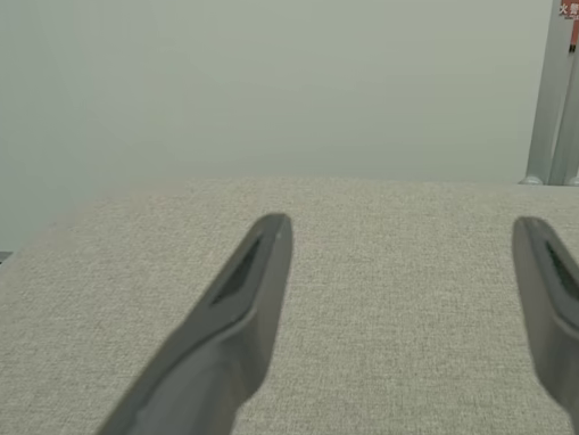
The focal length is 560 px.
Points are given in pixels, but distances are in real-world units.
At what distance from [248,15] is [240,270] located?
68.9 centimetres

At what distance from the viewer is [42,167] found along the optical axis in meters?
0.885

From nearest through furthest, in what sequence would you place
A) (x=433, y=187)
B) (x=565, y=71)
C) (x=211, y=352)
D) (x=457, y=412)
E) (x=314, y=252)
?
1. (x=211, y=352)
2. (x=457, y=412)
3. (x=314, y=252)
4. (x=433, y=187)
5. (x=565, y=71)

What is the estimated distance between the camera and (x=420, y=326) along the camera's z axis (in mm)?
305

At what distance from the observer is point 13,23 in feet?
2.574

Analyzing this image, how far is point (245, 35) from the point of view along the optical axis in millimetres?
739

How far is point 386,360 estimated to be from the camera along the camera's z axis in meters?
0.285

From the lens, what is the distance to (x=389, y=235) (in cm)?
39.1

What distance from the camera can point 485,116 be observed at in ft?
2.411

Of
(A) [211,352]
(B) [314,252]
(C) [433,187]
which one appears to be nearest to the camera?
(A) [211,352]

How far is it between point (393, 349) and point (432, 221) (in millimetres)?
143

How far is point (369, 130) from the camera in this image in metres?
0.772

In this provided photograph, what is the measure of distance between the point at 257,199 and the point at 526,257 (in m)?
0.375

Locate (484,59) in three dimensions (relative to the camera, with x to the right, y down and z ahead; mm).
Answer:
(255, -209, 698)

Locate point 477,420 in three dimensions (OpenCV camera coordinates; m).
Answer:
(0.087, 0.094, 0.249)

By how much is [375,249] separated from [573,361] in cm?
30.3

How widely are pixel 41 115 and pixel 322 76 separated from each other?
40.5cm

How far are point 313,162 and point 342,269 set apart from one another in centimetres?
46.0

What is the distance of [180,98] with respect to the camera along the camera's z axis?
0.797m

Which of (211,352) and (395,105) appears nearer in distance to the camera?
(211,352)

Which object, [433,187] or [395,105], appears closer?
[433,187]

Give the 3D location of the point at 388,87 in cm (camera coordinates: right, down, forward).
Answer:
(13.4, -17.7, 73.8)

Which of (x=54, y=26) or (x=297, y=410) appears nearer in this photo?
(x=297, y=410)
